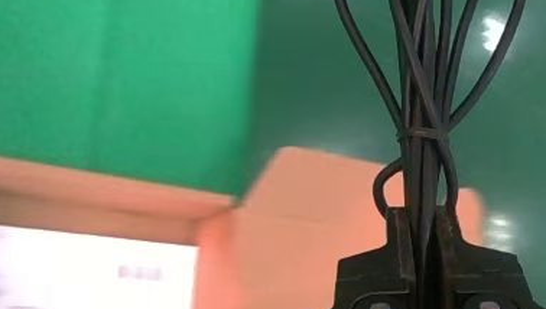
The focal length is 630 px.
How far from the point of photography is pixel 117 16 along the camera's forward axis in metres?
0.45

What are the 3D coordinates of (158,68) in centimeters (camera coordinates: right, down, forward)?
(-7.6, -5.7, 45.9)

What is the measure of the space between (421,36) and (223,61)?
1.187ft

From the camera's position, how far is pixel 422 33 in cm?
14.0

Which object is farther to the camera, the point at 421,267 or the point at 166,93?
the point at 166,93

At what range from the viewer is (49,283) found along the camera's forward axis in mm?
383

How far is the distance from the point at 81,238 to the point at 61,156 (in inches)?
2.02

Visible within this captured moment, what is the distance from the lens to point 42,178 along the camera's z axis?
14.56 inches

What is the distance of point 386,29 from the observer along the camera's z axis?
612 millimetres

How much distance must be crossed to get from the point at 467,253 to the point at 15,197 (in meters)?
0.32

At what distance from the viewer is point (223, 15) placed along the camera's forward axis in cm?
50.2

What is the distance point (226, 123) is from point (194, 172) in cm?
4.7

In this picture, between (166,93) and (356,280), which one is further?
(166,93)

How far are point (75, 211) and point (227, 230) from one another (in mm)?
91

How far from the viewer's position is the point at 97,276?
0.40 meters

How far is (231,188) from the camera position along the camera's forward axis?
470 mm

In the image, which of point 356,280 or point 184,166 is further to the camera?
point 184,166

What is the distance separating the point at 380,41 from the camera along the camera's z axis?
605mm

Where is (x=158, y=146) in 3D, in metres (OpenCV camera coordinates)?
(-0.075, -0.004, 0.445)

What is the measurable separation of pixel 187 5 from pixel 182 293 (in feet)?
0.68

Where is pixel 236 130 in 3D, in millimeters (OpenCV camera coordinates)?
(-25, -16, 485)
